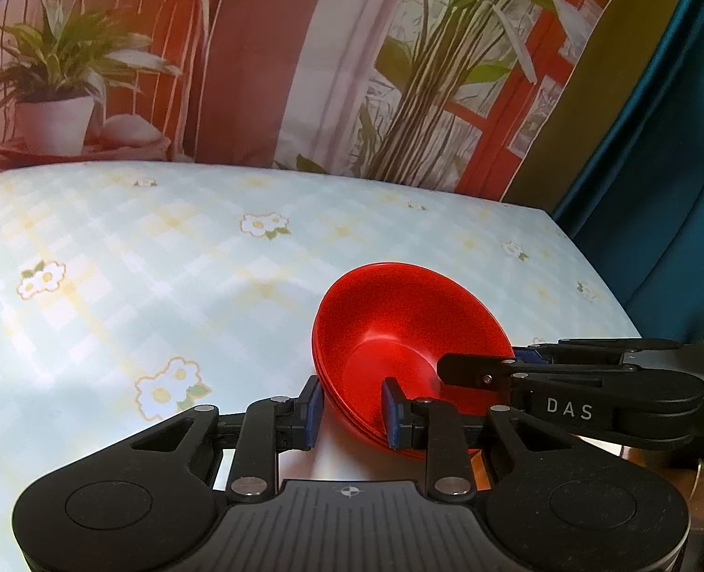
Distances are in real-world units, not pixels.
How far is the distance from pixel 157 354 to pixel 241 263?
103 mm

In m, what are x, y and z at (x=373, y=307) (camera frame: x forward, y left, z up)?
(0.216, -0.013, -0.013)

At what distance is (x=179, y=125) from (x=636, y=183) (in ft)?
2.49

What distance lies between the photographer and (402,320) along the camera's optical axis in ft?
0.74

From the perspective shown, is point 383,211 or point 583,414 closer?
point 583,414

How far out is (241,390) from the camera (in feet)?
0.64

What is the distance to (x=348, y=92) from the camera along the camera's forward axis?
0.41 m

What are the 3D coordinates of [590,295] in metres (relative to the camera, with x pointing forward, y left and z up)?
(0.424, -0.354, -0.009)

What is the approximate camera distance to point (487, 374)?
0.552 ft

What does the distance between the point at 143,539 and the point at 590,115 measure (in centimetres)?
79.8

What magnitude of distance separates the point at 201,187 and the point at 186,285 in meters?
0.14

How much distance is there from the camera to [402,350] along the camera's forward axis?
0.23m

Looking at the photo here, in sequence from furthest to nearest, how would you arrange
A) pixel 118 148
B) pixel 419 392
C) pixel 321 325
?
pixel 118 148 → pixel 419 392 → pixel 321 325

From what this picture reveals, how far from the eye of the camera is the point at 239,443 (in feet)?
0.24

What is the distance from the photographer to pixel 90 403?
15.2 centimetres

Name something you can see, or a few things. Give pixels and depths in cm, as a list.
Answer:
- desk [172, 266]: 24.1 cm

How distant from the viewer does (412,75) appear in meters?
0.40

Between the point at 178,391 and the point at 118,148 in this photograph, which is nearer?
the point at 178,391
